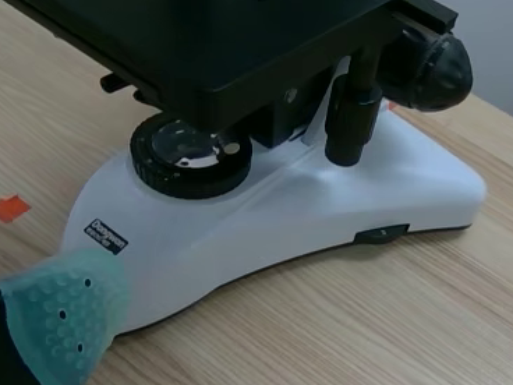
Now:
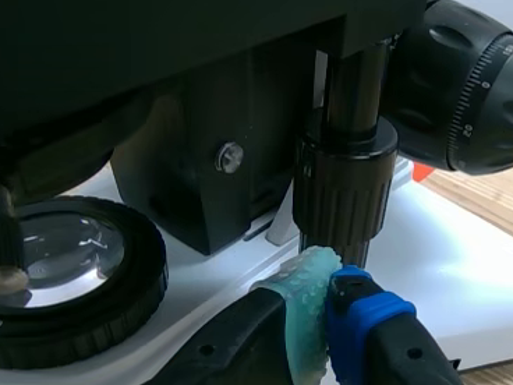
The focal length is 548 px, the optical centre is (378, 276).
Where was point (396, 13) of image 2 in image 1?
[385, 38]
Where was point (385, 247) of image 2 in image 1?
[372, 151]
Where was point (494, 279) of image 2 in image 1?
[433, 176]
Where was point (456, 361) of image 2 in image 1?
[407, 225]
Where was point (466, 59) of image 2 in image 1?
[422, 47]
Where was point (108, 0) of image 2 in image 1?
[295, 59]
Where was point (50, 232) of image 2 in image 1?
[190, 129]
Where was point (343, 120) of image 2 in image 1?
[356, 84]
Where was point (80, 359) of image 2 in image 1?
[213, 196]
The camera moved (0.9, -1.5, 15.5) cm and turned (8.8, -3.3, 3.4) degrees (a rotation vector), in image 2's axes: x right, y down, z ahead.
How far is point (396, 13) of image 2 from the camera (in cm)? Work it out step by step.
In image 1: (385, 38)
Lens distortion: small
With the camera's turn undone = (385, 38) rotated by (-8.8, 3.3, -3.4) degrees = (404, 131)
Shift in y = 131 - 13 = 118 px
Pixels from centre = 131 - 276 = -145 px
Depth = (focal length * move down - pixels from centre * move ahead) / shift = (548 * (-1.5) - (-145) * 15.5) / 118 = (-822 - (-2247.5)) / 118 = 1425.5 / 118 = 12.1 cm
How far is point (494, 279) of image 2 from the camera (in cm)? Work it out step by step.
In image 1: (433, 176)
Lens distortion: small
With the camera's turn undone = (433, 176) rotated by (-8.8, 3.3, -3.4) degrees = (460, 257)
Shift in x = 460 - 494 = -34 px
Pixels from centre = 460 - 378 = 82 px
Depth = (focal length * move right - pixels from centre * move ahead) / shift = (548 * 0.9 - 82 * 15.5) / (-34) = (493.2 - 1271) / (-34) = -777.8 / (-34) = 22.9 cm
